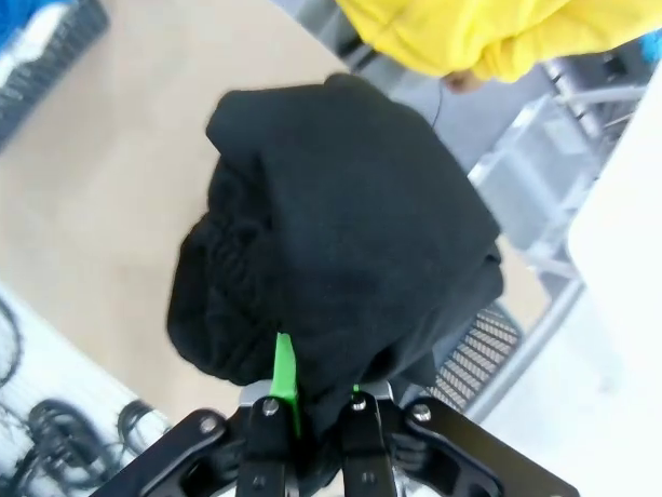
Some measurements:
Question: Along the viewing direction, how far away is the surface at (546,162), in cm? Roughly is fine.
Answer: Roughly 165 centimeters.

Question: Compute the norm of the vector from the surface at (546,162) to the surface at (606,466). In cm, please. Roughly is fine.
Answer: Roughly 137 centimeters.

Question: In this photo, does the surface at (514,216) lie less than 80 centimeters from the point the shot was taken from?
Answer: Nope.

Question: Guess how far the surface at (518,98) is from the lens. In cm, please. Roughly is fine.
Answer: Roughly 159 centimeters.

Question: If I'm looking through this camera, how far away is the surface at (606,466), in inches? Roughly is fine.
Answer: Roughly 41 inches.

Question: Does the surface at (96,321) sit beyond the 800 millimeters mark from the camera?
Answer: Nope.

